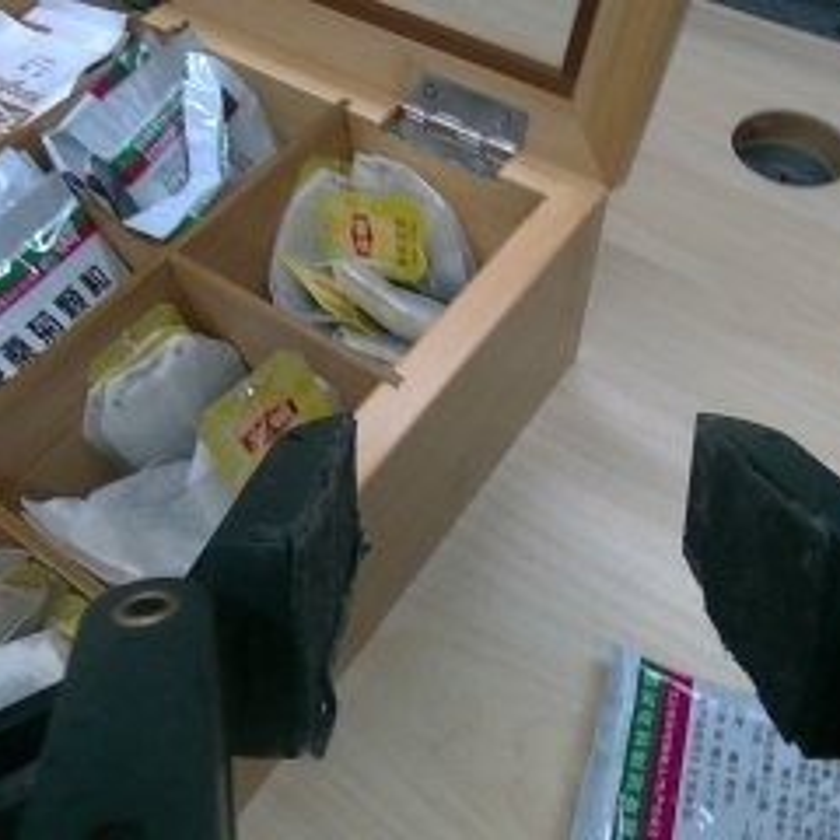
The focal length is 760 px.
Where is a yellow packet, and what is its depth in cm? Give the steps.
Pixel: (274, 400)
Edge pixels: (213, 456), (314, 375)
Span in the image = sqrt((314 - 213)**2 + (456 - 375)**2) = 129 px
Actual span ~ 2.8 cm
Distance = focal length * actual span / span in the image = 760 * 2.8 / 129 = 16.5 cm
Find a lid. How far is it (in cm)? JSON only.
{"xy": [348, 47], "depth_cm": 22.0}
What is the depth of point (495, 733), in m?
0.196
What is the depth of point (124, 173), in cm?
19.1
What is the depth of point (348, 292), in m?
0.206
